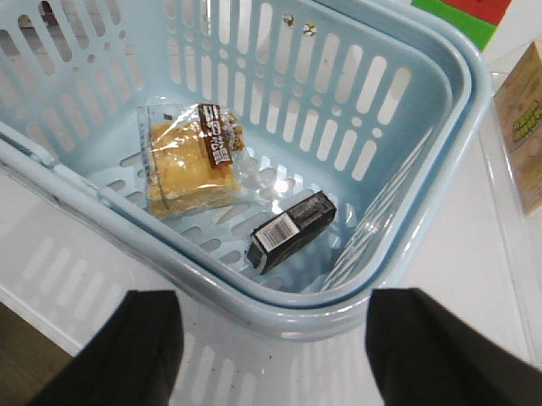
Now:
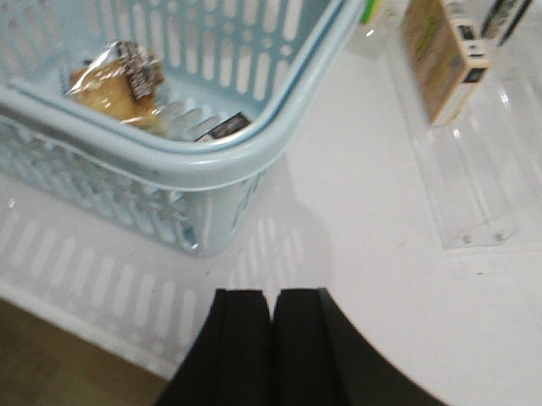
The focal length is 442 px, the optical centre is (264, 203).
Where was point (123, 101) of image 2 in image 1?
[200, 163]
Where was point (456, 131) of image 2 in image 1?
out of view
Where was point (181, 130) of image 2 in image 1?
[254, 190]
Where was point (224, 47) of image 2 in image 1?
[309, 116]
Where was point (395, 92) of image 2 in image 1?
[484, 169]
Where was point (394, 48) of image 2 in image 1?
[487, 117]
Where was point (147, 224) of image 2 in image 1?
hidden
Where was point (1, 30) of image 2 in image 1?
[87, 79]
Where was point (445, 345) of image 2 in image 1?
out of view
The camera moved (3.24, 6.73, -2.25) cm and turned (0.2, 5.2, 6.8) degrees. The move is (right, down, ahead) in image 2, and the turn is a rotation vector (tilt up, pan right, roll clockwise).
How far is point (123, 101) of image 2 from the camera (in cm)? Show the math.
Match in image 1: (200, 163)
Lens distortion: small
Without the rotation = (200, 163) rotated by (-0.2, -5.2, -6.8) degrees = (154, 174)
Shift in y = 174 - 101 = 73 px
Pixels from centre = 174 - 203 = -29 px
Depth = (focal length × move down - pixels from centre × move ahead) / shift = (442 × 6.73 - (-29) × (-2.25)) / 73 = (2974.66 - 65.25) / 73 = 2909.41 / 73 = 39.9 cm
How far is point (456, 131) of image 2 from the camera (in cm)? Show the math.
Match in image 1: out of view, so can't triangulate
Depth by eye ≈ 47.9 cm
